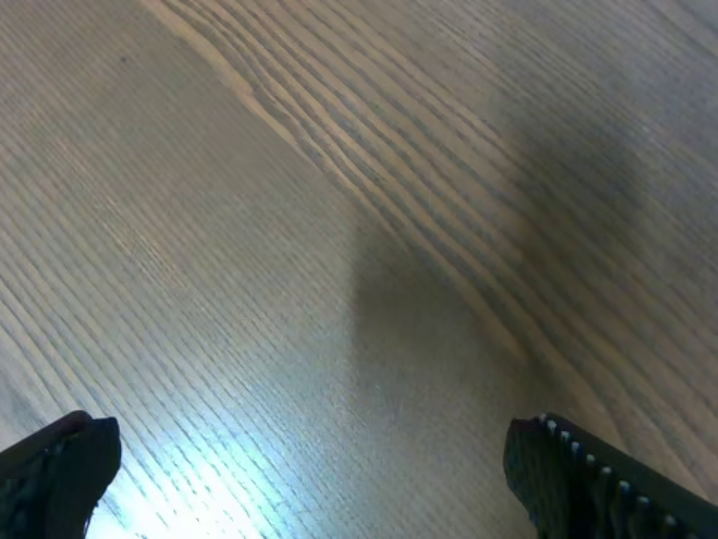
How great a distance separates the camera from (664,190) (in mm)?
261

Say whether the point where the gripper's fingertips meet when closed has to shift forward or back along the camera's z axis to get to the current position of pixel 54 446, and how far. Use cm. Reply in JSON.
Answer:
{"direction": "back", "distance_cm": 2.0}

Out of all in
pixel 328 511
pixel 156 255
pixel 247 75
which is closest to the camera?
pixel 328 511

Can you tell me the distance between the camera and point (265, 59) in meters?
0.274

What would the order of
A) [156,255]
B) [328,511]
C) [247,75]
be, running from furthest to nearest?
[247,75]
[156,255]
[328,511]

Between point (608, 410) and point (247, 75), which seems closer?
point (608, 410)

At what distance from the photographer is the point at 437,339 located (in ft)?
0.797

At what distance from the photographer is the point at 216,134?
26.3cm

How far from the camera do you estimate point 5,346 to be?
23.7 centimetres

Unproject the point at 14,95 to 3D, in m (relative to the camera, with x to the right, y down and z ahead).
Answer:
(-0.203, -0.103, 0.266)

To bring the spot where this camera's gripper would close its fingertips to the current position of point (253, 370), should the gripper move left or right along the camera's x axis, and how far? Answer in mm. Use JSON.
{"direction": "left", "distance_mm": 43}

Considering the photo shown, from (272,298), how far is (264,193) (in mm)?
57

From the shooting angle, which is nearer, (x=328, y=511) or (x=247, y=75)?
(x=328, y=511)

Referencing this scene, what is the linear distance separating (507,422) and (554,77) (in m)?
0.185

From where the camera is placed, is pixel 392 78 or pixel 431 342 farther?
pixel 392 78

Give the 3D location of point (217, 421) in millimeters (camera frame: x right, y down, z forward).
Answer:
(-69, 74, 232)

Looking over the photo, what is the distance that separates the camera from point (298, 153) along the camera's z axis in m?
0.262

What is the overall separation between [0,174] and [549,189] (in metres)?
0.301

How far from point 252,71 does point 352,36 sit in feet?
0.198

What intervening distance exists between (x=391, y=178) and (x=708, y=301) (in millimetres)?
165

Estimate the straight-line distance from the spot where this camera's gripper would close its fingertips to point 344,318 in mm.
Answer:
150

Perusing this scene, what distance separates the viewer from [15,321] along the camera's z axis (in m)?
0.240

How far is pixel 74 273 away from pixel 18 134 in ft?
0.305

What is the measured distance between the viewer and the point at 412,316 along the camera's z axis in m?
0.245

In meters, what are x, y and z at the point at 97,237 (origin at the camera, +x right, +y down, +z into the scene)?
(-0.141, -0.017, 0.250)

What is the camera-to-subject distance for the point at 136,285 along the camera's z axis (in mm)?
245

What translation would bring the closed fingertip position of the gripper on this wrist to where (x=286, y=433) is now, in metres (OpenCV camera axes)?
(-0.026, 0.045, 0.137)
